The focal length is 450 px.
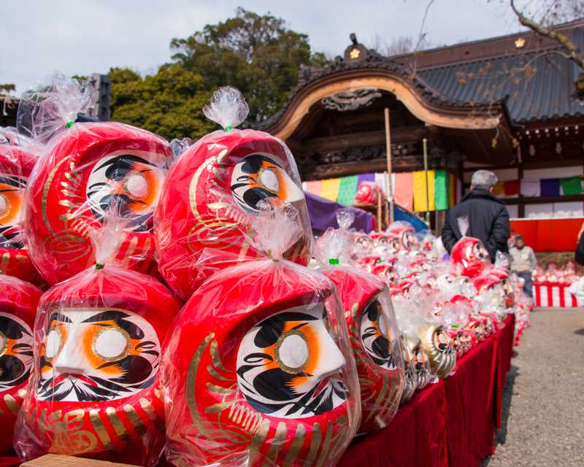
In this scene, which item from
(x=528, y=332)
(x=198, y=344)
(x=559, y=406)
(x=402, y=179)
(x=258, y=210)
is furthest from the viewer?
(x=402, y=179)

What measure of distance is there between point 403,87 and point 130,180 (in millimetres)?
8133

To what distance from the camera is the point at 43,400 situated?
1144 mm

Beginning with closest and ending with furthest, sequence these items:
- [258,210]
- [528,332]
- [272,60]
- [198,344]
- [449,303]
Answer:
[198,344], [258,210], [449,303], [528,332], [272,60]

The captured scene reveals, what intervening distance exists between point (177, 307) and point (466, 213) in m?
4.19

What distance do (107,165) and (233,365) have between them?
0.81 m

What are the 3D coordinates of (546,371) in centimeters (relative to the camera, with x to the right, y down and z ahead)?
(294, 159, 524)

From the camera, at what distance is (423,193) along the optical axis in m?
9.46

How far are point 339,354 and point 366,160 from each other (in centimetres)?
959

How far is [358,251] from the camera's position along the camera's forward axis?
12.6 ft

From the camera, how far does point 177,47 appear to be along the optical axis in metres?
24.7

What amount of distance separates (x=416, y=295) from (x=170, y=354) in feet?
5.93

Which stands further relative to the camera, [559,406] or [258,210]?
[559,406]

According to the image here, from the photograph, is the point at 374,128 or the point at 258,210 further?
the point at 374,128

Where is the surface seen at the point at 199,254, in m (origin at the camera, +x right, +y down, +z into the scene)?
(-0.27, 0.06, 1.33)

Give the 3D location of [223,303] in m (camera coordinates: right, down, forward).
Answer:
(-0.16, 0.16, 1.06)

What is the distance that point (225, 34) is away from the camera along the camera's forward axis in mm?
25266

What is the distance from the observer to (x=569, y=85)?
11.7 m

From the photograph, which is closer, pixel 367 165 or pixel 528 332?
pixel 528 332

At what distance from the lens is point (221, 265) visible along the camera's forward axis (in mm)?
1303

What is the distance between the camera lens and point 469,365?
257cm

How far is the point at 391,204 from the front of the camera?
7.86m

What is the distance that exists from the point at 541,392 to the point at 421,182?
18.5 ft
